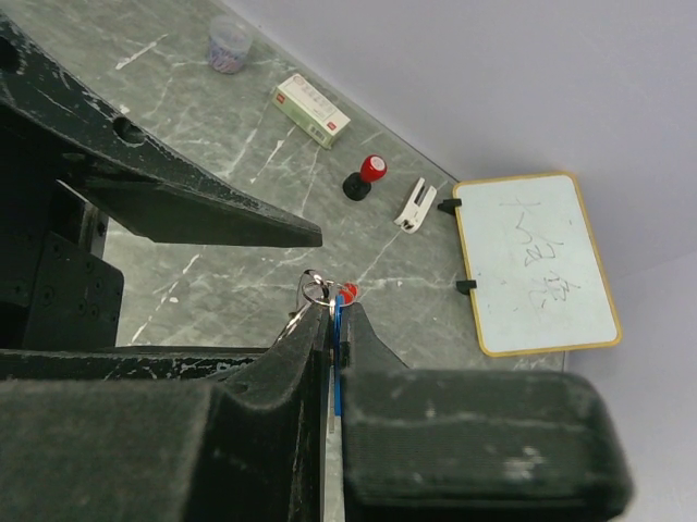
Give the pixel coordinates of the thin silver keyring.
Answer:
(315, 290)

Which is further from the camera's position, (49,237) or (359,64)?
(359,64)

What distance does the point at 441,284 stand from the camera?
682 millimetres

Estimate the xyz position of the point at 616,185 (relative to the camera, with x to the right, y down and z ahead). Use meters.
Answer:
(0.431, -0.120, 0.703)

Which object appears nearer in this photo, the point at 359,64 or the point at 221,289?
the point at 221,289

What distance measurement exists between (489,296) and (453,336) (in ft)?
0.283

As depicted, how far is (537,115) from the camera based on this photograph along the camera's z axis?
2.192 ft

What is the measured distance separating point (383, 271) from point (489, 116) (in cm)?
31.4

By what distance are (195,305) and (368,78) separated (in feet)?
1.566

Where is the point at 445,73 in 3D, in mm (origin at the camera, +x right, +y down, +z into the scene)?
(141, -291, 671)

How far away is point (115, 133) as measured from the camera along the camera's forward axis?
0.400 ft

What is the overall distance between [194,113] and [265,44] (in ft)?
0.678

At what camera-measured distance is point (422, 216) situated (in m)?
0.681

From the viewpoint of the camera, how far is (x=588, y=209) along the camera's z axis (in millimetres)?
757

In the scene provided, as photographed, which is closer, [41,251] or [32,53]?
[32,53]

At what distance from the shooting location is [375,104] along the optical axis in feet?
2.498

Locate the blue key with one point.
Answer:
(337,337)

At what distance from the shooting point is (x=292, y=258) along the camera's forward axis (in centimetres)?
57.4

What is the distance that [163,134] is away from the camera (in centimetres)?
55.4
